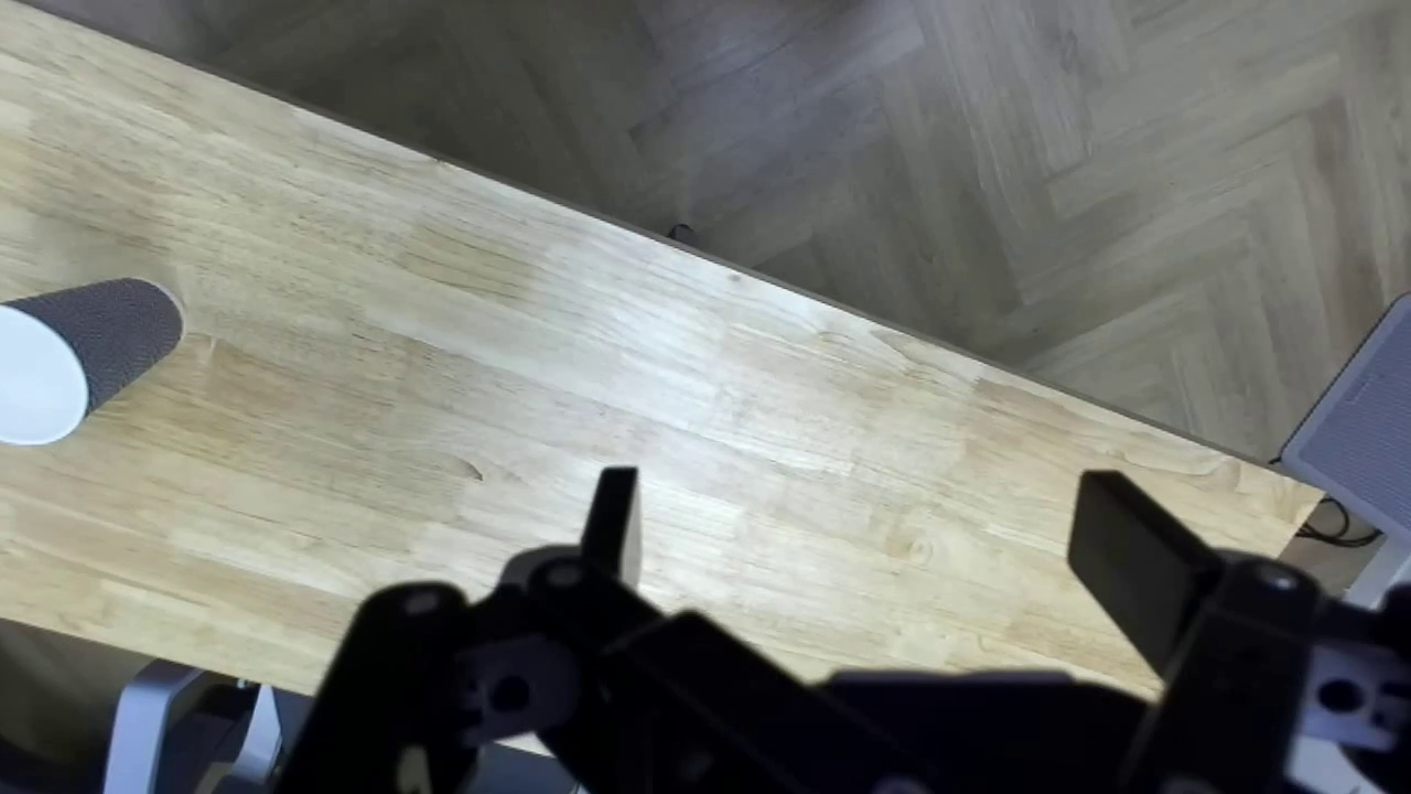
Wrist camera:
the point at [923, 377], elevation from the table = 0 centimetres.
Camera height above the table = 61 centimetres.
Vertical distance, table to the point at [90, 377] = 13 centimetres.
